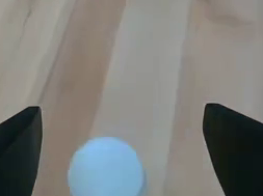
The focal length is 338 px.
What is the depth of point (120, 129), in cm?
19.2
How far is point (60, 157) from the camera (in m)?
0.186
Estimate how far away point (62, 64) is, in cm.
22.0
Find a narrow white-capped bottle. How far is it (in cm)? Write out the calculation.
Location: (106, 174)
Edge pixels: (68, 183), (146, 183)
Size in pixels = 146 - 68 = 78 px
True size ≈ 2.7 cm
Depth = focal length · true size / size in pixels = 338 · 2.7 / 78 = 11.7 cm
